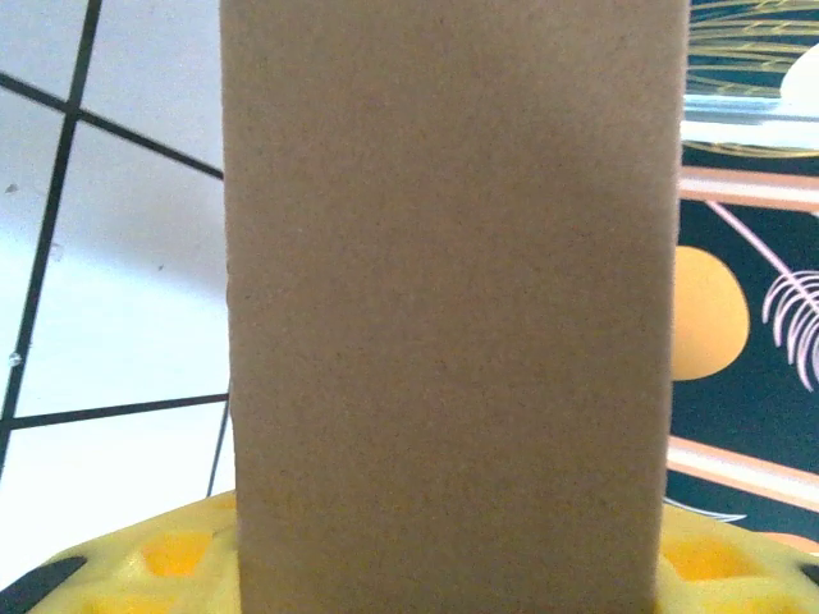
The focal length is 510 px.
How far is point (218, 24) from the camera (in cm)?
19.2
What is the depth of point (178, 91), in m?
0.183
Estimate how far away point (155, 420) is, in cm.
20.8
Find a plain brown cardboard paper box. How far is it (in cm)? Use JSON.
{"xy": [451, 175], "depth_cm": 5.5}
